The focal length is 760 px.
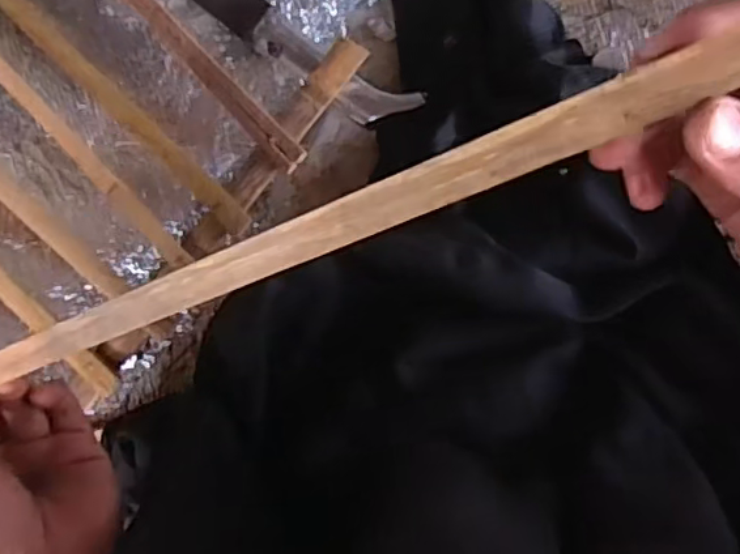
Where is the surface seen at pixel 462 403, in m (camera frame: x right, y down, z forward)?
(0.054, 0.070, 0.444)

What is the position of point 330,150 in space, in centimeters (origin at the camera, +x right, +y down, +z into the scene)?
(-2.7, -9.2, 53.8)

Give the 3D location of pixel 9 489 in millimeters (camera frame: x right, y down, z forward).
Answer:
(-168, 97, 379)

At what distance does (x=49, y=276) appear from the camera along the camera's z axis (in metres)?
0.558

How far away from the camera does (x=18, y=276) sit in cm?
54.4

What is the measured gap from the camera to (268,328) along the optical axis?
0.463 m

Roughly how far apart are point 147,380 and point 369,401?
7.77 inches

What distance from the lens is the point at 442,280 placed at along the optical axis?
1.448 ft

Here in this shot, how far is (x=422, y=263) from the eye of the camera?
17.44 inches

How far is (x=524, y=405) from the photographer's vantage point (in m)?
0.441

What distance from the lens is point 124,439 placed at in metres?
0.496

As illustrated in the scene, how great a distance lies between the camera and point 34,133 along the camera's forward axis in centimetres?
53.8

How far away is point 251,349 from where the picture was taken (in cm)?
46.3

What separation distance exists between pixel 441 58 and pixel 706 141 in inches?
13.31
